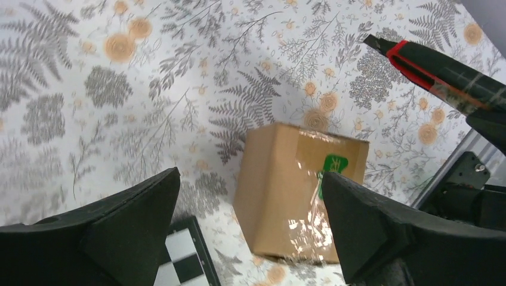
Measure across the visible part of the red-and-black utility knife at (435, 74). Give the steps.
Real size ≈ 2.8 cm
Opposite edges: (427, 91), (445, 55)
Apparent size = √((445 - 427)² + (91 - 55)²) = 40 px
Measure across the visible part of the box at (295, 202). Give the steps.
Real size ≈ 11.4 cm
Opposite edges: (284, 258), (310, 130)
Apparent size = √((310 - 284)² + (258 - 130)²) = 131 px
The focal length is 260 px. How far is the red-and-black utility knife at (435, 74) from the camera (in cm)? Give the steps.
Depth = focal length · real size / apparent size = 260 · 2.8 / 40 = 18.2 cm
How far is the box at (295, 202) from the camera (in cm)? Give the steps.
Depth = focal length · real size / apparent size = 260 · 11.4 / 131 = 22.6 cm
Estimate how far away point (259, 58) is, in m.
0.40
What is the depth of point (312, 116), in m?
0.42
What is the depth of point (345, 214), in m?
0.11
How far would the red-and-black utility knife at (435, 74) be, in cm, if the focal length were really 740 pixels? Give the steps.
Depth = focal length · real size / apparent size = 740 · 2.8 / 40 = 51.8 cm
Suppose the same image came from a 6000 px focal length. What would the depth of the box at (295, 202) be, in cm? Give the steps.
Depth = focal length · real size / apparent size = 6000 · 11.4 / 131 = 522.1 cm
